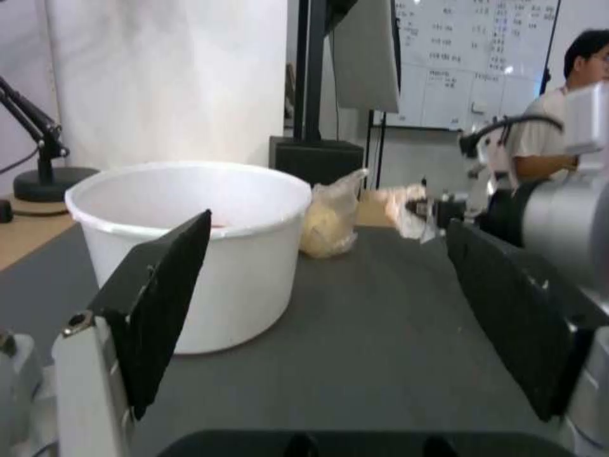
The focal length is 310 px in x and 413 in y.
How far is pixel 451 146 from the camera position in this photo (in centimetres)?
315.8

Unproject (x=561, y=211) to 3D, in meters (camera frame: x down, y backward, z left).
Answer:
(-0.011, -0.248, -0.210)

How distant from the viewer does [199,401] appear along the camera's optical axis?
0.711ft

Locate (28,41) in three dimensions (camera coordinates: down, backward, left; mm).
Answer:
(-312, -672, 610)

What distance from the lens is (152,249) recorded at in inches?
3.61

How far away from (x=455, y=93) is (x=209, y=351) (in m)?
3.183

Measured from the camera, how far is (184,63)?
2.431 ft

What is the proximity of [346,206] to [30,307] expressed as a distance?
363 millimetres

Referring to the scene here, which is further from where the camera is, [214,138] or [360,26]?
[360,26]

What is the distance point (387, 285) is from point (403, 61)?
9.083 ft

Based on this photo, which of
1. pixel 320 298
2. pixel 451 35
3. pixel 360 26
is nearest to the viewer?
pixel 320 298

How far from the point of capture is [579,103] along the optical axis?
24.4cm

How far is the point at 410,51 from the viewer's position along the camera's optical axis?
2.732 meters

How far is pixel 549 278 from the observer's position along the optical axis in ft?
0.270

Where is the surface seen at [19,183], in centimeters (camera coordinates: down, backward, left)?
(-6.1, -53.2, 49.9)

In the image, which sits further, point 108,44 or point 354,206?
point 108,44

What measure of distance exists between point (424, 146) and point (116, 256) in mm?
3302

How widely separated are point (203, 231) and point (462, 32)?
325.7cm

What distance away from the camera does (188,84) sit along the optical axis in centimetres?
75.2

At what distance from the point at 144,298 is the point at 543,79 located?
380.1 centimetres

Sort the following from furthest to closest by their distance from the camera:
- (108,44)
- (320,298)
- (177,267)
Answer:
(108,44) > (320,298) > (177,267)

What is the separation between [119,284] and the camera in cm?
8.1
